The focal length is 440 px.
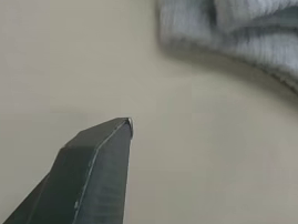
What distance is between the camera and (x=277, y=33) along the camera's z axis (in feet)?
0.507

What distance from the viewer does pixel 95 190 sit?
7.4 centimetres

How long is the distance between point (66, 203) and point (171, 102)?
7.0cm

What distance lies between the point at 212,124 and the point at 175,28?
3.4 centimetres

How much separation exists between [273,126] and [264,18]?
3.8 centimetres

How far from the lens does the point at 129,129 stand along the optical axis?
11.1 centimetres

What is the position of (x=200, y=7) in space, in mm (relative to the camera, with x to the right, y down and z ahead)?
(18, -36, 149)

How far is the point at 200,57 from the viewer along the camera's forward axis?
0.481 ft

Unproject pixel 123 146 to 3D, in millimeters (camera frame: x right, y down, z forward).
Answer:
(-6, 8, 103)

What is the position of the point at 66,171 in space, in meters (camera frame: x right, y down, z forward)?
(-0.013, 0.010, 0.074)

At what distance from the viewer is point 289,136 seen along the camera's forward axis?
5.63 inches

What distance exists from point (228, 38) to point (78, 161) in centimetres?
8.9

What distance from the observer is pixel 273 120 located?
14.4 centimetres

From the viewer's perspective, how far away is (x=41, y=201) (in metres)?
0.069

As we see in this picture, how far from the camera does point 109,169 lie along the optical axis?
0.086 metres

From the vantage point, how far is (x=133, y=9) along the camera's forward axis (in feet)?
0.476
